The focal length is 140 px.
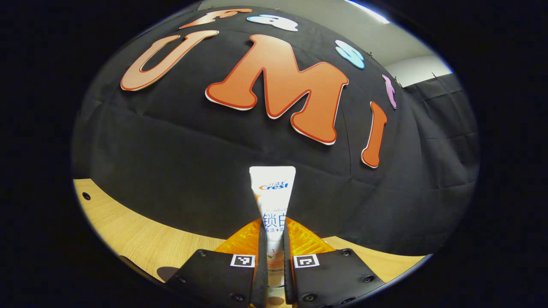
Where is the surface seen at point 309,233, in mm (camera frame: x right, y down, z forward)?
(31, 76, 100)

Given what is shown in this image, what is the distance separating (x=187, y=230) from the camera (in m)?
0.295

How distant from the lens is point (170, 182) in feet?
0.858

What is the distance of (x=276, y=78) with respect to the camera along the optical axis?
310mm

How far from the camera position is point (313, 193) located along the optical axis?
41.0 centimetres

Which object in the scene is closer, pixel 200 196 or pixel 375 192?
pixel 200 196

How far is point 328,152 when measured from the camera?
15.80 inches

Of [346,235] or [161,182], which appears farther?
[346,235]

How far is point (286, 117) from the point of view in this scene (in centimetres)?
33.8

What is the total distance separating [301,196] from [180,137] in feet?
1.246

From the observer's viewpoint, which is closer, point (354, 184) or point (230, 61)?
point (230, 61)

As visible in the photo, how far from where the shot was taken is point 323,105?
0.365 metres

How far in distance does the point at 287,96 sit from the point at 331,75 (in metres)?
0.220

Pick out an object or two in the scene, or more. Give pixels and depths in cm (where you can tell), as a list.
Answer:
- wooden desktop [129, 233]
- toothpaste [272, 197]: 11.8 cm
- black cloth wall [171, 163]: 25.8 cm

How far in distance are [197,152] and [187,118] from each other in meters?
0.096

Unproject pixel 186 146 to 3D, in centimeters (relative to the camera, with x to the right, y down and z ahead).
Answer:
(-20.2, -2.7, 26.7)

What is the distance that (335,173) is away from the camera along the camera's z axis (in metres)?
0.425

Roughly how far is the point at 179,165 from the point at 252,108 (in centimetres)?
23.4
